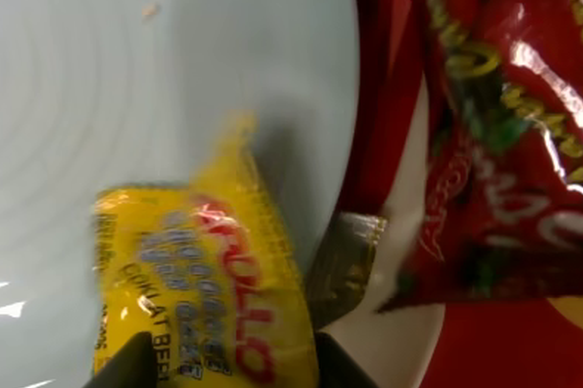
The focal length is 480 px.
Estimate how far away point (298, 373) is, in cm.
7.2
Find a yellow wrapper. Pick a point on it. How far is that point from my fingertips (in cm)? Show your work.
Where the fingertips would meet: at (231, 357), depth: about 9.5 cm
Yellow wrapper: at (198, 273), depth: about 8.1 cm
Forward = object depth - fingertip depth = 8.1 - 9.5 = -1.4 cm
Right of the fingertips: about -0.6 cm
Down from the fingertips: about -1.9 cm
Distance = sqrt(forward^2 + right^2 + down^2) = sqrt((-1.4)^2 + (-0.6)^2 + (-1.9)^2) = 2.4 cm
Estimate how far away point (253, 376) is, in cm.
7.2
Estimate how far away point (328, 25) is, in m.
0.11
